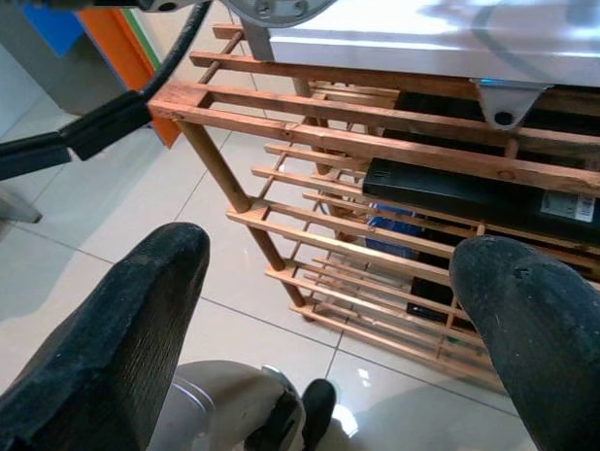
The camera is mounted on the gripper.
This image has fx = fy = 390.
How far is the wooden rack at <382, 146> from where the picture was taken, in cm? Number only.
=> 26.4
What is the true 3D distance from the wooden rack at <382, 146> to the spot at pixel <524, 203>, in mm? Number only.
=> 194
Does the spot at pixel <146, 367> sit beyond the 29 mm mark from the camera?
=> Yep
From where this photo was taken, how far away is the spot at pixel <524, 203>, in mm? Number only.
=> 371
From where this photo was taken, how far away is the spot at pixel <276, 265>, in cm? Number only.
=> 65.1
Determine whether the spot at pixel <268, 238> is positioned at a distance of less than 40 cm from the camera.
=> Nope
